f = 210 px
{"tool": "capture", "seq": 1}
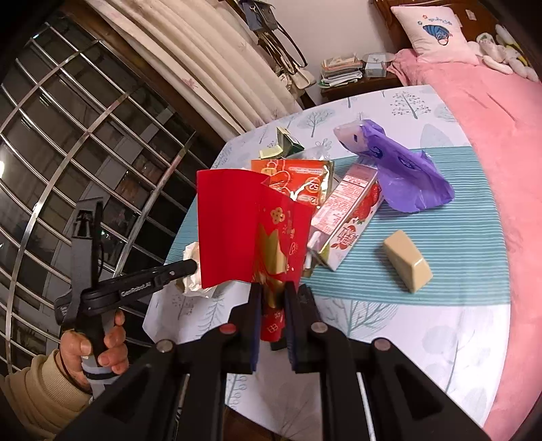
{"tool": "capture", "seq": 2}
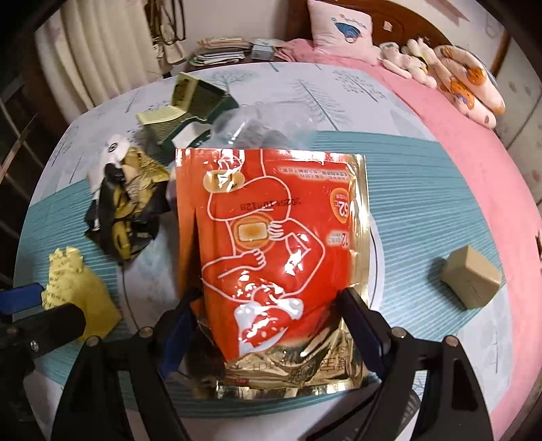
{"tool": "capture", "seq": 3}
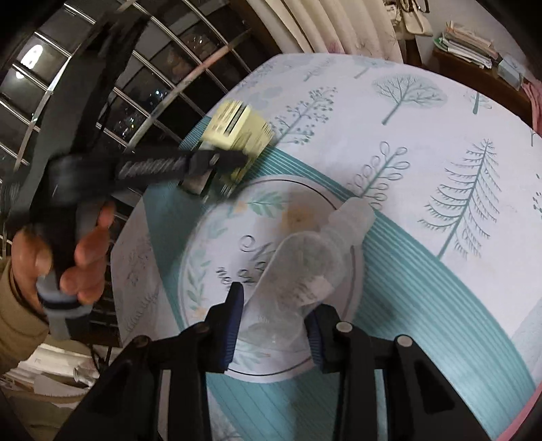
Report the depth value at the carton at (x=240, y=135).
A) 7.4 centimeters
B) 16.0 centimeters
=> B
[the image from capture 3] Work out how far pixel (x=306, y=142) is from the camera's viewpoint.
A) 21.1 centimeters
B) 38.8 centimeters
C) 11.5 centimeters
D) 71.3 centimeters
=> A
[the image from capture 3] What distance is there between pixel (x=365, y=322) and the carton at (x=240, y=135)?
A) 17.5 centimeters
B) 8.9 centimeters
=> A
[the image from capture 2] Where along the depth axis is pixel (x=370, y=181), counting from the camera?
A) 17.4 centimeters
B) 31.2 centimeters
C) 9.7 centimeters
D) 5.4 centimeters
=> A
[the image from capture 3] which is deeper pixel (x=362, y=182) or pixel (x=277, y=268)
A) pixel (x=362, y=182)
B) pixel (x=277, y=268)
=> A
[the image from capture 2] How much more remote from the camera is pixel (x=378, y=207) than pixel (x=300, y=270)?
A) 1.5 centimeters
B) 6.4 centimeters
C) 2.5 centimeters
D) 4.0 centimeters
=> B
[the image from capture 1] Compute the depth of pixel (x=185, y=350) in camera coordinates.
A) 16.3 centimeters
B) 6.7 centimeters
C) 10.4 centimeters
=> B
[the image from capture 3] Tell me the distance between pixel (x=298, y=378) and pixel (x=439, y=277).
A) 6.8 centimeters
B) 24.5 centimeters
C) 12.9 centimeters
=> C
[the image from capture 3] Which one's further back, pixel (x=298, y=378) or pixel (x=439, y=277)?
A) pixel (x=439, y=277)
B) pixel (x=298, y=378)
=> B
